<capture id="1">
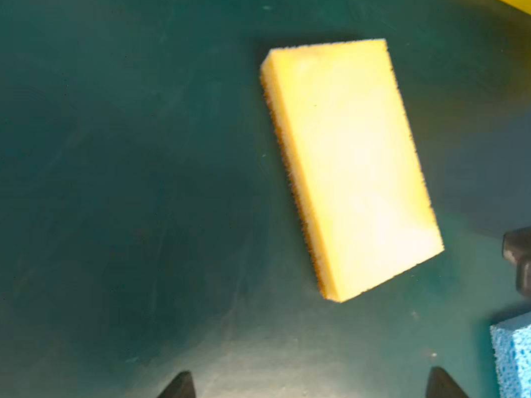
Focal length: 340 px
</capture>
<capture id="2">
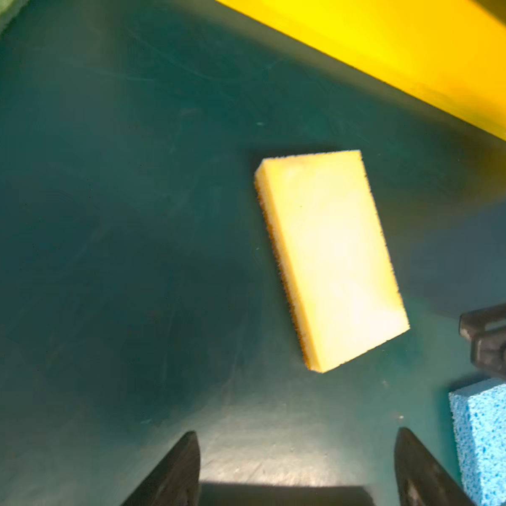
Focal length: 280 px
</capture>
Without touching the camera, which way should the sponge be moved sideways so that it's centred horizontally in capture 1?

left

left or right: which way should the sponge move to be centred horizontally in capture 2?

left

